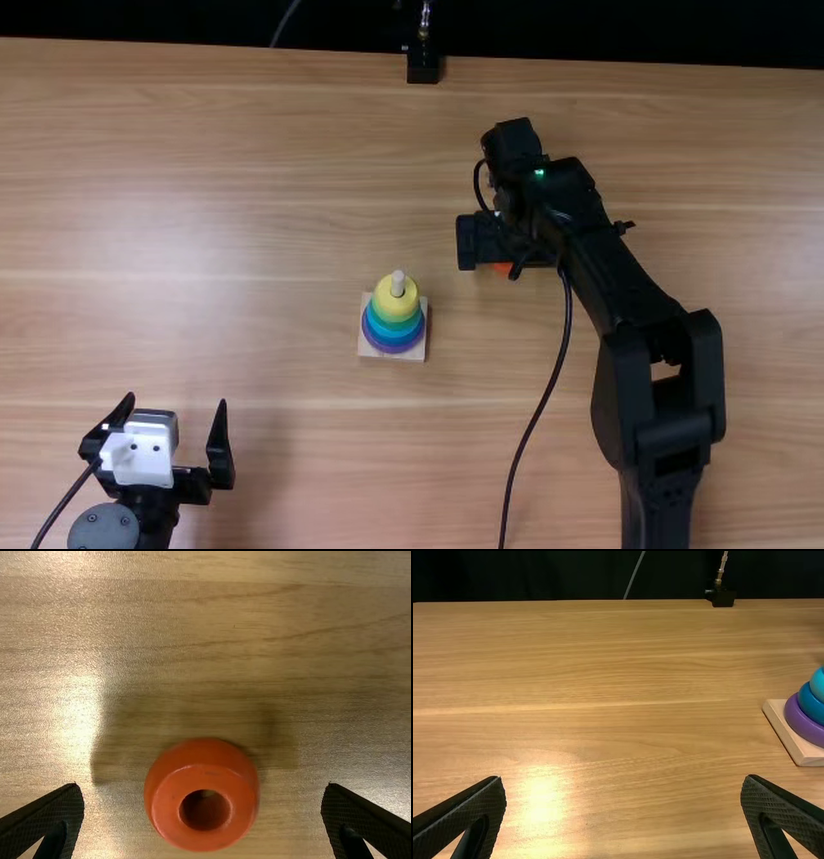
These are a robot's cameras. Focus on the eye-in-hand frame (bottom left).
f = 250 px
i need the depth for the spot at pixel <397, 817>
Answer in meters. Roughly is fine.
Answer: Roughly 0.07m.
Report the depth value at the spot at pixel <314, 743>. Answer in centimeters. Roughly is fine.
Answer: Around 10cm.
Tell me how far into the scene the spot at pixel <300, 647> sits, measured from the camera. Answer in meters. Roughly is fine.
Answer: The spot at pixel <300, 647> sits about 0.09m away.
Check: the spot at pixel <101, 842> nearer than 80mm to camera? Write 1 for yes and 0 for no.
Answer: 0
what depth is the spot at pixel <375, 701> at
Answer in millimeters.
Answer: Roughly 97mm.
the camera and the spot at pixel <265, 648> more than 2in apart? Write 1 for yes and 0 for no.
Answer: 1
